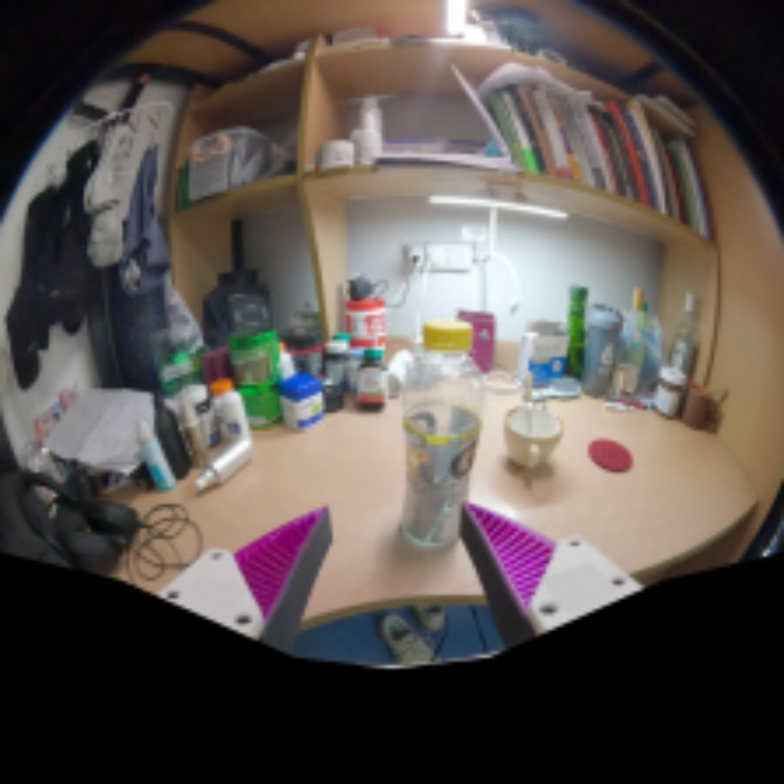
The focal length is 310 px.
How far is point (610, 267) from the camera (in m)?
0.760
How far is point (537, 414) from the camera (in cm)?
45.3
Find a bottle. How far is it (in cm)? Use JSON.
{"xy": [442, 386], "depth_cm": 23.1}
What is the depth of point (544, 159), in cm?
41.0
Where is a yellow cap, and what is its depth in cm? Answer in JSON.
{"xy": [446, 334], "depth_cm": 23.1}
